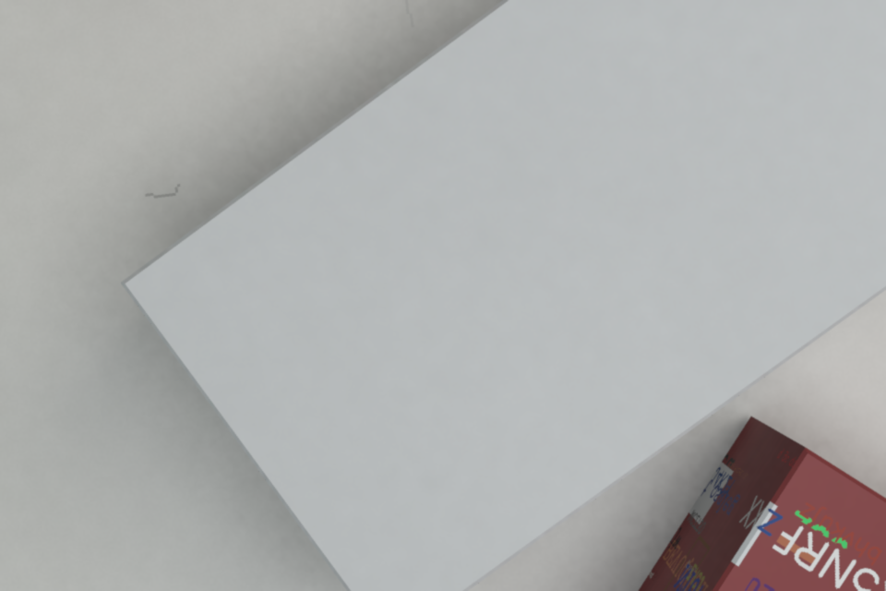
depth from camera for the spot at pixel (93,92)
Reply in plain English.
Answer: Somewhere near 29.9 centimeters.
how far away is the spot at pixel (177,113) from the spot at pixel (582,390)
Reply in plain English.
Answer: I get 12.2 centimeters.
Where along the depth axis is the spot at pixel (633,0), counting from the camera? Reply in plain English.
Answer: Looks like 24.1 centimeters.
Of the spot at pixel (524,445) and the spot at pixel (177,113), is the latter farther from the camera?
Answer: Yes.
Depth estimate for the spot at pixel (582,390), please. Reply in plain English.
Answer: The camera is 24.4 centimeters from the spot at pixel (582,390).
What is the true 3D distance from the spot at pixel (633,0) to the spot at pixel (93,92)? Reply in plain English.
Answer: Straight line: 13.3 centimeters.
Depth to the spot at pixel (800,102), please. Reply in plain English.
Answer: About 24.1 centimeters.
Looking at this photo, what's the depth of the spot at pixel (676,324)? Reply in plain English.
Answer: It's roughly 24.3 centimeters from the lens.
